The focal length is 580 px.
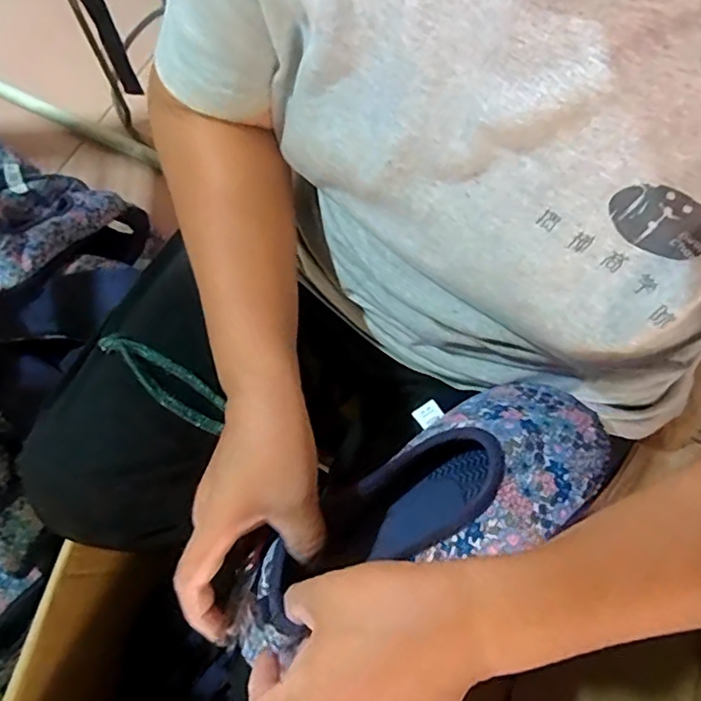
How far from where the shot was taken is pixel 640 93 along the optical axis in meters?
0.21

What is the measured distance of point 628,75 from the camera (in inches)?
8.01

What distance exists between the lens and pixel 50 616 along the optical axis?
0.52 metres

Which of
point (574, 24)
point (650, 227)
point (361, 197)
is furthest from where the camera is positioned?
point (361, 197)

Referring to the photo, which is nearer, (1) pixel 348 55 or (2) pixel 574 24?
(2) pixel 574 24

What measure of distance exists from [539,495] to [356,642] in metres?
0.16

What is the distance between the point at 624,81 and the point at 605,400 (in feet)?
0.92

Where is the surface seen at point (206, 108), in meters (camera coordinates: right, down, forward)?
(-0.086, -0.145, 0.347)

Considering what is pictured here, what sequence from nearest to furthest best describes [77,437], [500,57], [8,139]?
[500,57]
[77,437]
[8,139]

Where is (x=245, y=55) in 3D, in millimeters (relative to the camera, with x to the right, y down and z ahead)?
(-58, -163, 319)

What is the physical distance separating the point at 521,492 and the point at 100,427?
31.4cm

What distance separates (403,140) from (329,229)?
0.455 feet

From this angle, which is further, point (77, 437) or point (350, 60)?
point (77, 437)

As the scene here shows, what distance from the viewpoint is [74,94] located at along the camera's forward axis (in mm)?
1603

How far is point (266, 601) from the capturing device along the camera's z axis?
1.021 feet

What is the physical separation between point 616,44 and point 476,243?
13.0 centimetres

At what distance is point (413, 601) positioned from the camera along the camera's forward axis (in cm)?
26.9

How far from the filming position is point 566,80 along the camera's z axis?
21.7cm

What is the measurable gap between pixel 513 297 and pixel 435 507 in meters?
0.15

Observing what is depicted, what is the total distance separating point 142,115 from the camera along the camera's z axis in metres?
0.96

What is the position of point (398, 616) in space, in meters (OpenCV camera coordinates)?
(0.022, 0.122, 0.265)

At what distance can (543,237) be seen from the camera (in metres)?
0.29
